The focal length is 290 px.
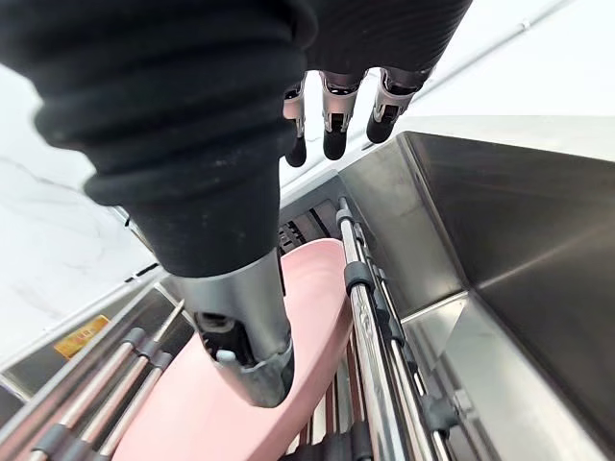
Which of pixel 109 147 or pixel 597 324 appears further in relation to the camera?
pixel 597 324

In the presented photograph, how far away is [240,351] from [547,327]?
0.14m

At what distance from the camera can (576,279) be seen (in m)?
0.11

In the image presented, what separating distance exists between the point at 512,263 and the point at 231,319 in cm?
14.5

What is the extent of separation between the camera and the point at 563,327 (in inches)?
4.67

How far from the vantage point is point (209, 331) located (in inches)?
2.50

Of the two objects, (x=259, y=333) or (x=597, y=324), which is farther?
(x=597, y=324)

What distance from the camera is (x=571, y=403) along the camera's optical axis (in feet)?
0.49

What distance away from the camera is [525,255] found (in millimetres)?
133

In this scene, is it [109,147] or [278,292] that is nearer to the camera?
[109,147]

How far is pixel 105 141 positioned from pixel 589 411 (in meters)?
0.20

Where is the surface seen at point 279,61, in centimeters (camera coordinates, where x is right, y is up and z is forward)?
(-0.3, 2.9, 4.7)

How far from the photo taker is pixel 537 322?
13.6cm

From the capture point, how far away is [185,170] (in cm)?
4.5

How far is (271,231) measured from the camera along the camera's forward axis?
0.06 metres

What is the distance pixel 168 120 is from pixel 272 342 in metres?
0.05

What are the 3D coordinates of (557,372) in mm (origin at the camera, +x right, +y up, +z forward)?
(123, -62, 137)

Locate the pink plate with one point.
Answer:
(323, 299)
